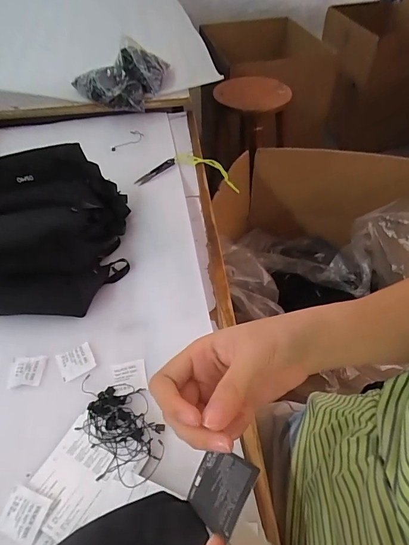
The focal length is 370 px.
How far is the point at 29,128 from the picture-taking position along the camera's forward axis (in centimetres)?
82.4

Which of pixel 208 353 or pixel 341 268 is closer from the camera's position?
pixel 208 353

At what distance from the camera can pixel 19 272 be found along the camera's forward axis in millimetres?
492

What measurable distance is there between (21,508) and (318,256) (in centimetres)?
106.5

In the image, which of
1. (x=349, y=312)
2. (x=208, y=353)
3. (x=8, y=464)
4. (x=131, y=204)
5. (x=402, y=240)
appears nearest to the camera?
(x=208, y=353)

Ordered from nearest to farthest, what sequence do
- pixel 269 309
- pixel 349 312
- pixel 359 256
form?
pixel 349 312, pixel 269 309, pixel 359 256

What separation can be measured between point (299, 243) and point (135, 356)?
2.993ft

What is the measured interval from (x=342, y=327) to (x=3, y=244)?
427mm

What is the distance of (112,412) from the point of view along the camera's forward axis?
0.409 meters

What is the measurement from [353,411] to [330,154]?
0.812 m

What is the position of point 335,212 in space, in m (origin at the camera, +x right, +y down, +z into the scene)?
(0.416, -0.190, 1.181)

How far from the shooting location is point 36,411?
0.421 meters

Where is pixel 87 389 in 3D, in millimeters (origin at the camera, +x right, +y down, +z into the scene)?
(-135, 135, 430)

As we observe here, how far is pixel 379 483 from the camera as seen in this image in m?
0.299

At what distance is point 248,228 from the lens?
1.281 m

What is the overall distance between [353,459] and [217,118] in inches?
51.93

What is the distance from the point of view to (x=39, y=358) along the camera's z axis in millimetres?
461

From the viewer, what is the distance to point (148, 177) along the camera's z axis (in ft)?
2.322

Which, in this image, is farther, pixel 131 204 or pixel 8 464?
pixel 131 204

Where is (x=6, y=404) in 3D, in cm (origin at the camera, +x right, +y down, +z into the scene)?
(-22.6, 15.1, 42.6)

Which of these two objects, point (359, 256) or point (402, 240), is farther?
point (359, 256)

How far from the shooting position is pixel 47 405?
0.425 meters

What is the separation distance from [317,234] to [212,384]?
109.1 centimetres
